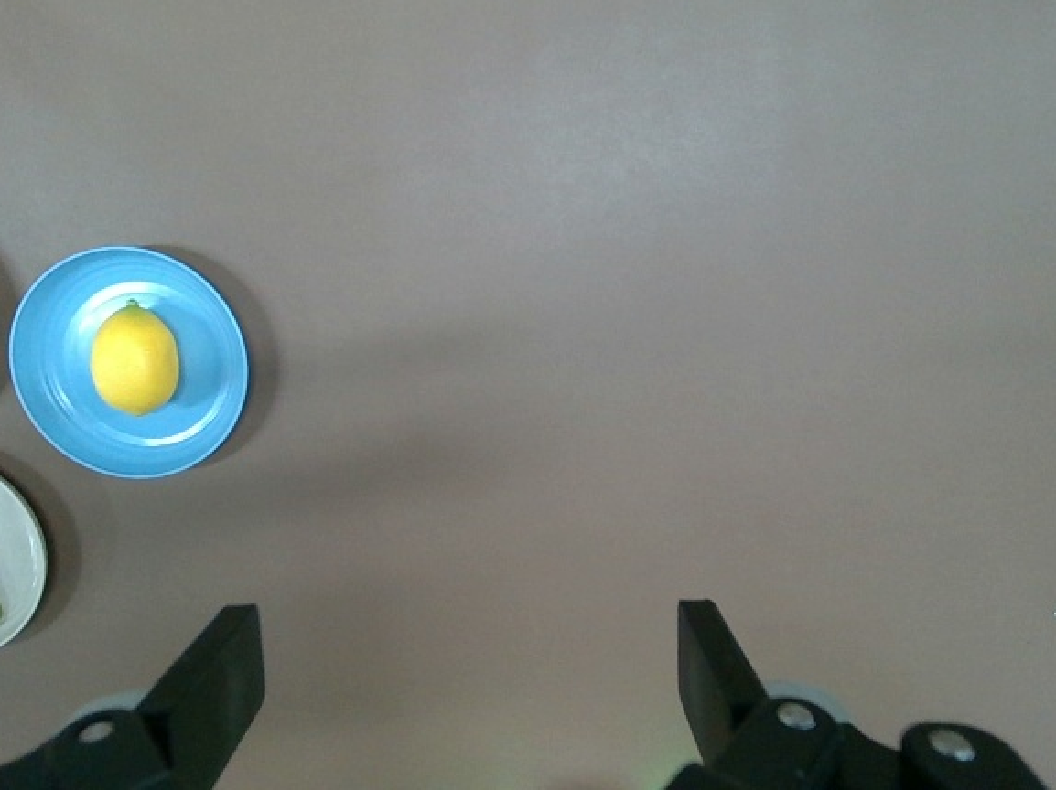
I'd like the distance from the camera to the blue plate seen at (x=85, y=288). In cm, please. 58.5 centimetres
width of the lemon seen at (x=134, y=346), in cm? 6.8 centimetres
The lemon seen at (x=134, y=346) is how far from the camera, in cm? 54.5 centimetres
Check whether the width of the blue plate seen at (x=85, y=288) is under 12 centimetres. No
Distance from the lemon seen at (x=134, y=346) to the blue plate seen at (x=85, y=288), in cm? 9.0 centimetres
